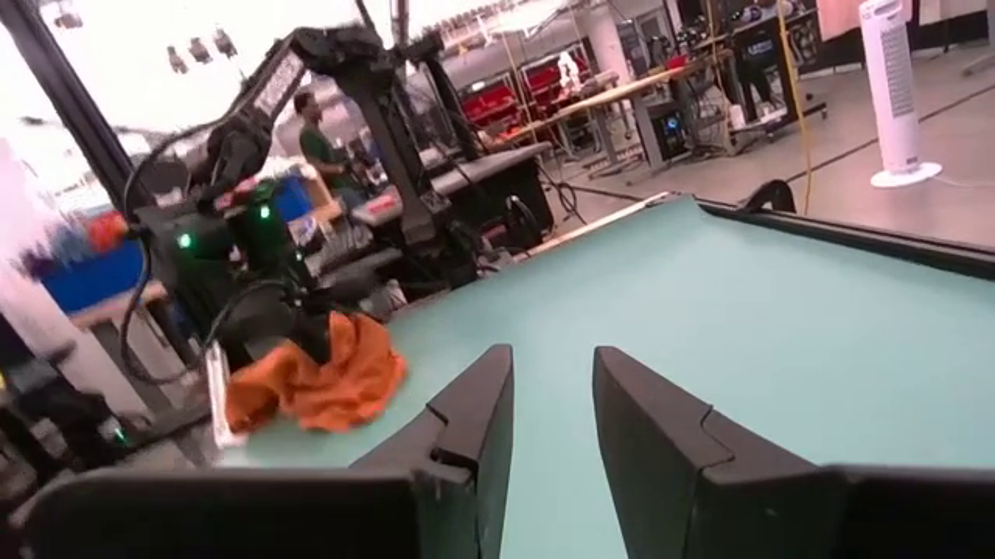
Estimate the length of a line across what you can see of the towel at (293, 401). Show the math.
Real size: about 23.1 cm
Edges: (241, 433), (389, 344)
Apparent size = sqrt((389 - 241)^2 + (433 - 344)^2) = 173 px
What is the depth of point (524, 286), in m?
0.774
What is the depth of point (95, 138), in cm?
69.0
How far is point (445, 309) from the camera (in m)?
0.802
